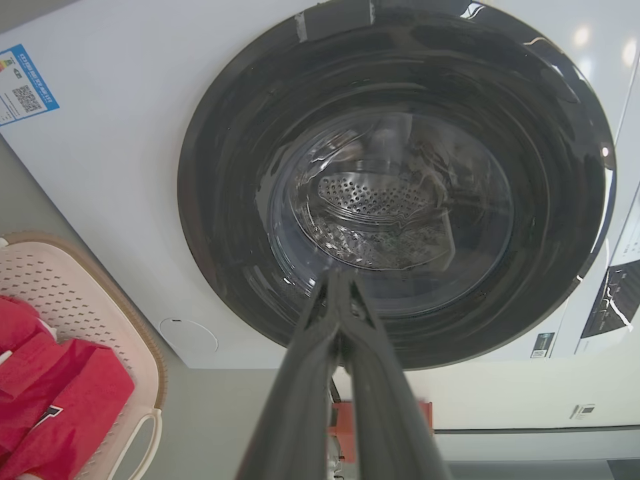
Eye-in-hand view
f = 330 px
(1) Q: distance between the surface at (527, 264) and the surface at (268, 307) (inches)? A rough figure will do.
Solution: 14 inches
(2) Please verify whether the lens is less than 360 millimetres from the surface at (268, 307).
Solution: Nope
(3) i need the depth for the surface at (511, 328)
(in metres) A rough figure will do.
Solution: 0.43 metres
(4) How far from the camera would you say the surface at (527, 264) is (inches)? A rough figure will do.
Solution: 15 inches
